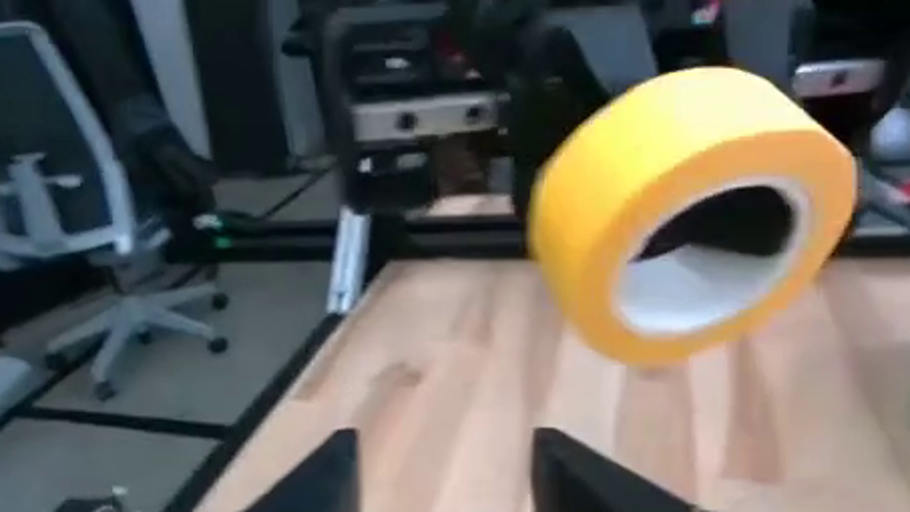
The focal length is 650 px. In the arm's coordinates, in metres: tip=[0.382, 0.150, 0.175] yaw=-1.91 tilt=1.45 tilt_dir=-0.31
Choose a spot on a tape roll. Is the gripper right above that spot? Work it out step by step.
Tape roll: pixel (704, 159)
Going straight down, the gripper lands: below the image
Offset right in the image ≈ 0.053 m
Offset up in the image ≈ 0.033 m
Image right, in the arm's axes = (cos(yaw), sin(yaw)) = (cos(-1.91), sin(-1.91)) = (-0.333, -0.943)
Image up, in the arm's axes = (-sin(yaw), cos(yaw)) = (0.943, -0.333)
Move = offset right × image right + offset up × image up = 0.053 × (-0.333, -0.943) + 0.033 × (0.943, -0.333) = (0.013, -0.061) m
Target = tip + move = (0.382, 0.150) + (0.013, -0.061) = (0.395, 0.089) m
Distance to move = √(0.013² + (-0.061)²) = 0.062 m
Lined up (within 0.02 m)? 0.062 ≥ 0.02, so no
